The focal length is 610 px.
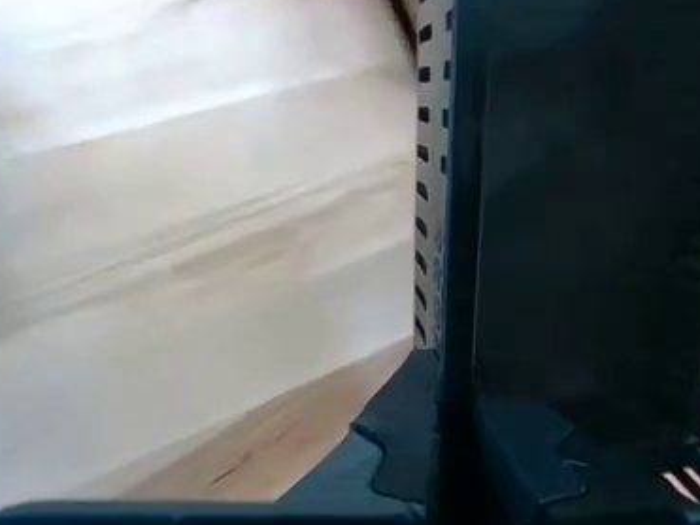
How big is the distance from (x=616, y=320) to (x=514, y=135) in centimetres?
6.3

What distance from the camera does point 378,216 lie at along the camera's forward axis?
307 millimetres

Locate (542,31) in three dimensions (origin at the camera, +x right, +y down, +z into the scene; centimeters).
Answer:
(4.9, -5.9, 15.4)

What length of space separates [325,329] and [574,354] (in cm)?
13.8

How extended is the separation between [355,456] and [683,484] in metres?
0.14

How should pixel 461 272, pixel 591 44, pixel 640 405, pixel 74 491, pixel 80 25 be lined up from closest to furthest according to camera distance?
1. pixel 461 272
2. pixel 591 44
3. pixel 640 405
4. pixel 74 491
5. pixel 80 25

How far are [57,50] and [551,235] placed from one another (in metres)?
0.23

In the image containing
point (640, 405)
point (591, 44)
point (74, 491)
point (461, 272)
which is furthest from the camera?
point (74, 491)

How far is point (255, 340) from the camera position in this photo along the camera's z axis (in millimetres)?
279

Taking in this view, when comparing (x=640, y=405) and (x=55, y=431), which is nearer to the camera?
(x=640, y=405)

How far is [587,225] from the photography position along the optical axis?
166 mm

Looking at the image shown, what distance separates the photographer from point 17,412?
0.25m

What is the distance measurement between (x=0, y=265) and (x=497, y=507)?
0.25 m

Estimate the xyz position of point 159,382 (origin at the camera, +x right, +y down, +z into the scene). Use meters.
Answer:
(-0.080, 0.051, 0.265)

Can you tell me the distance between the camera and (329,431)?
279 millimetres

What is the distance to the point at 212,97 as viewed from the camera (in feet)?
0.97

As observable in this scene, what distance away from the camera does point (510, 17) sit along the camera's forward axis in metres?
0.15

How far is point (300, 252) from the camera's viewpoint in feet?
0.96

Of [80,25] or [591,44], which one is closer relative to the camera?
[591,44]

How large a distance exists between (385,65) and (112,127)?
0.459 feet

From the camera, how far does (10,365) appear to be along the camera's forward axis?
252 mm

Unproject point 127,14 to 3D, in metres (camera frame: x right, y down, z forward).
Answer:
(-0.103, -0.115, 0.294)

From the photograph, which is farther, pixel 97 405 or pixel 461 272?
pixel 97 405
